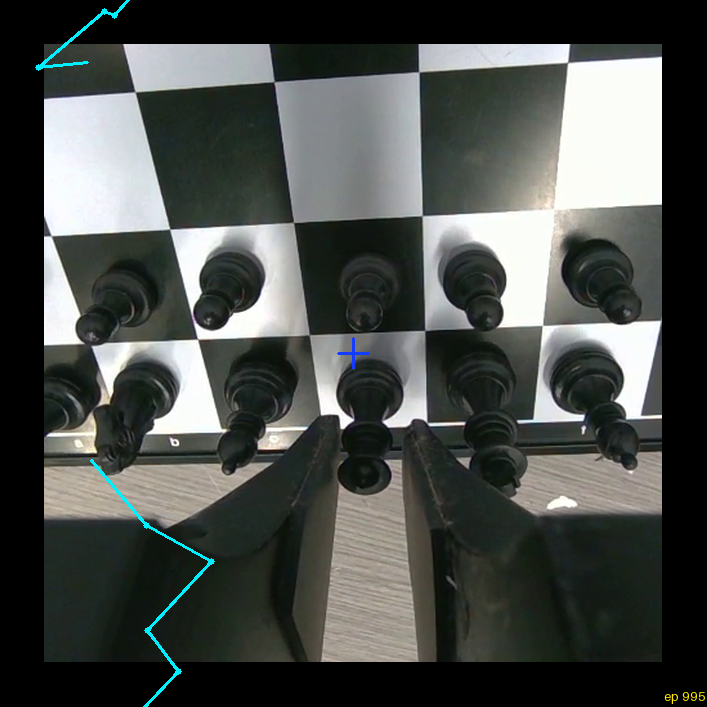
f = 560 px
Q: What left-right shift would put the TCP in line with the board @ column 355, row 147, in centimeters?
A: Should be 0.2 cm to the left.
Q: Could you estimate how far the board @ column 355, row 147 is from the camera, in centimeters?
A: 12.7 cm.
